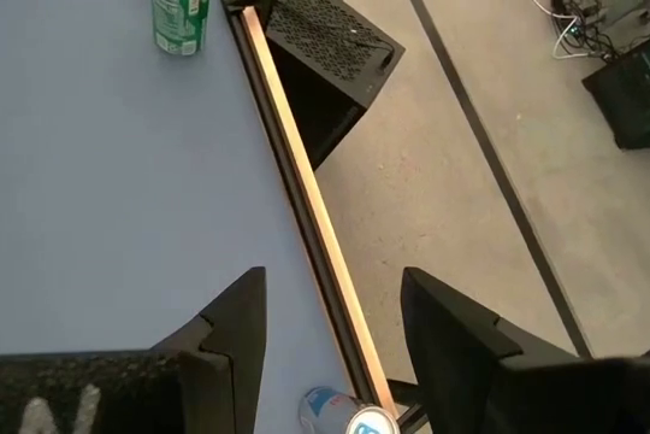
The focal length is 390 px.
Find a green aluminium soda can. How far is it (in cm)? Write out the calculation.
Pixel: (182, 44)
Edges: (153, 27), (205, 27)
Apparent size = 205 - 153 = 52 px
True size ≈ 6.2 cm
Depth = focal length × true size / apparent size = 390 × 6.2 / 52 = 46.5 cm
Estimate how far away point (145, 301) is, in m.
0.432
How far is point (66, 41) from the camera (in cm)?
47.7
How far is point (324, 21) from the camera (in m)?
0.976
